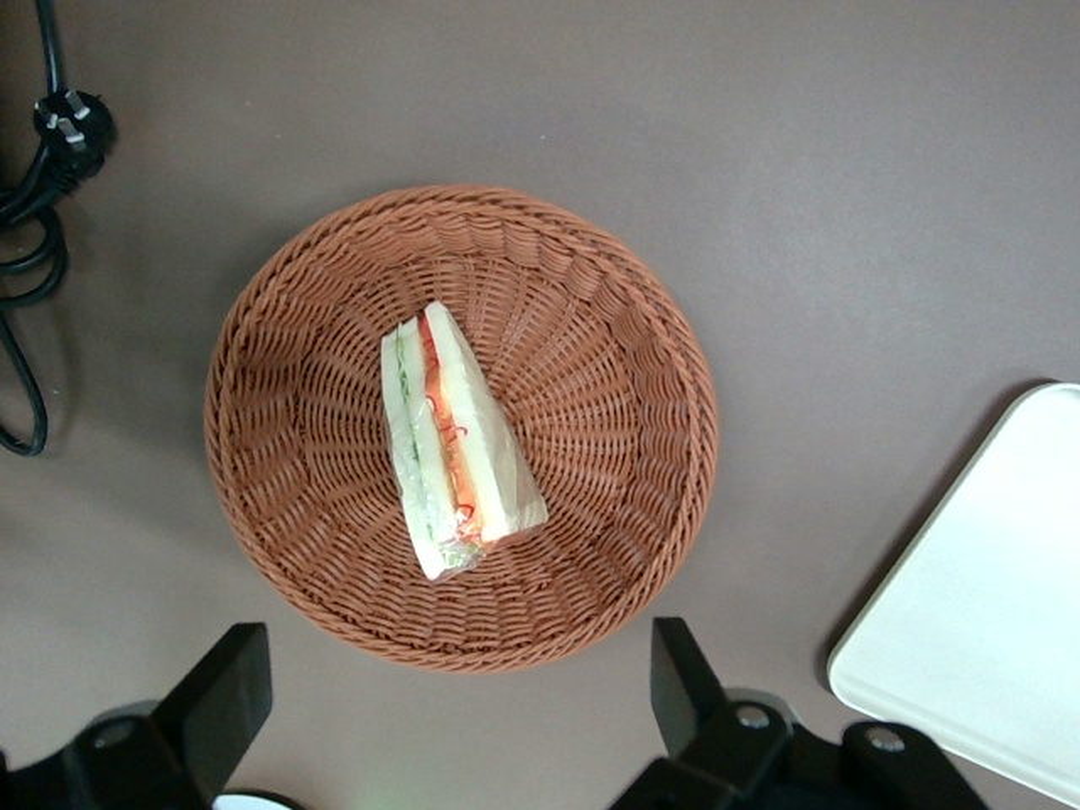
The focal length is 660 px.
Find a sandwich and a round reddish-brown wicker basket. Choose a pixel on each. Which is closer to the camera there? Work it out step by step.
Sandwich: pixel (449, 449), depth: about 32.9 cm
Round reddish-brown wicker basket: pixel (675, 424), depth: about 37.6 cm
Depths: 32.9 < 37.6
Answer: sandwich
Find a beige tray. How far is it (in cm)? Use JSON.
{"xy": [979, 626], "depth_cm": 45.9}
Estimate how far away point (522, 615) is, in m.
0.42
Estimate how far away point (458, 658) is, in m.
0.41
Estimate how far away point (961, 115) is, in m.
0.37
